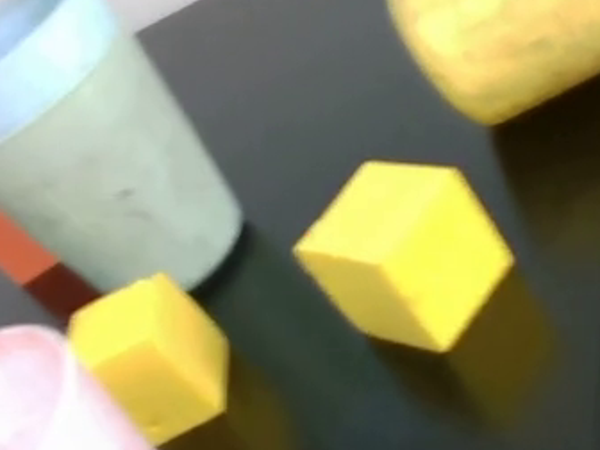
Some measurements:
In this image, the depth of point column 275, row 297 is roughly 30cm.
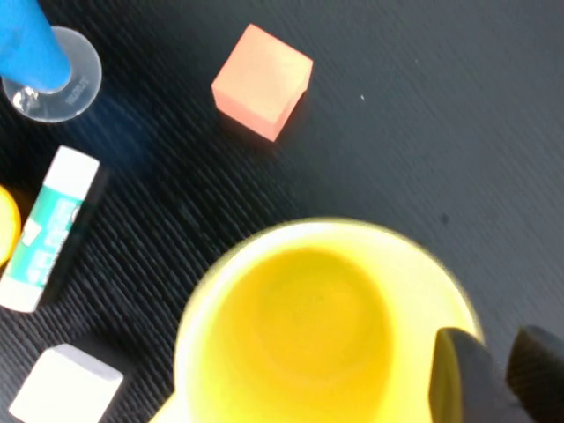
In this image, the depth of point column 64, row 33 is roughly 28cm.
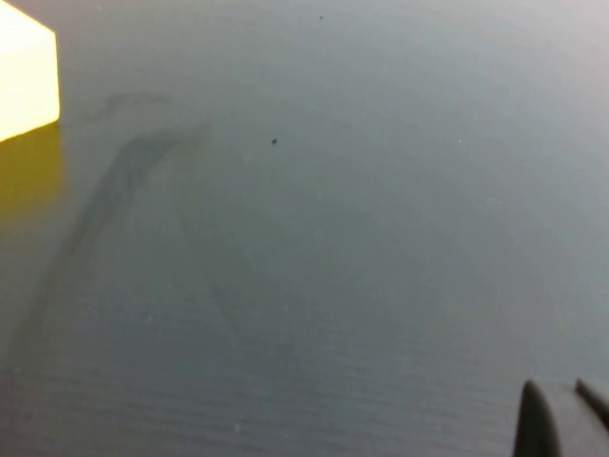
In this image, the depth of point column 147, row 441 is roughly 14cm.
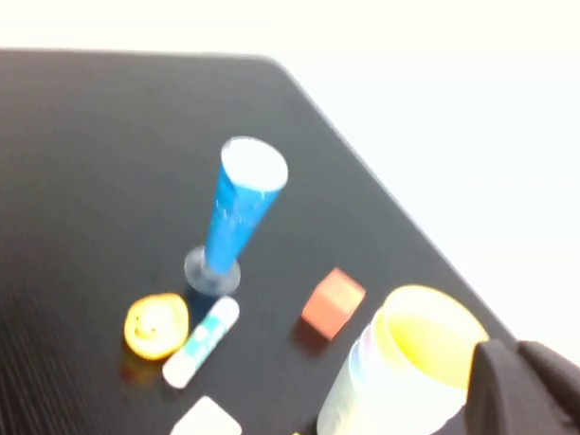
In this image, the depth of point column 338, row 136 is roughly 76cm.
